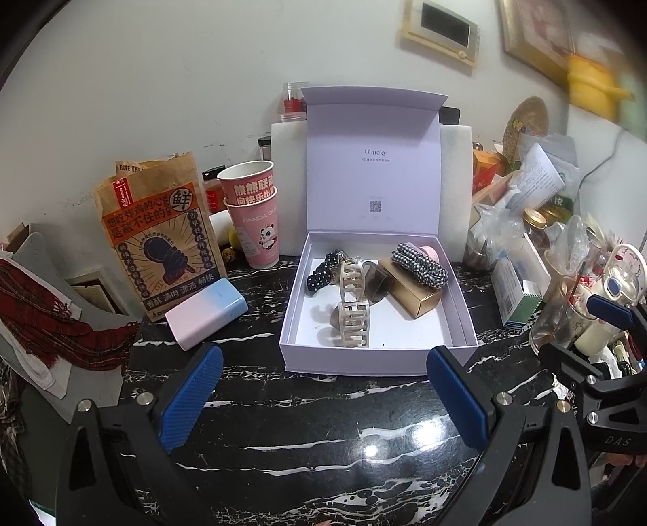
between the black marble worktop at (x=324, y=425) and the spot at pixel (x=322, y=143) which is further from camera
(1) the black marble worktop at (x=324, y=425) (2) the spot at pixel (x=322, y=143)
2
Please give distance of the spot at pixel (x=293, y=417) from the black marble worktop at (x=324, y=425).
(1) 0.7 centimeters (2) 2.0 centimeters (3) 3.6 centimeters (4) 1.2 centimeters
3
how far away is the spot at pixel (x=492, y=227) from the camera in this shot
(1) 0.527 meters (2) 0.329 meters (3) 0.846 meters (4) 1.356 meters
2
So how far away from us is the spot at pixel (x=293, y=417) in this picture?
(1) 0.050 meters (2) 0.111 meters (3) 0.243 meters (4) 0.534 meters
3
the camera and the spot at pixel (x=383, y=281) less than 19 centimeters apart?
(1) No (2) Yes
1
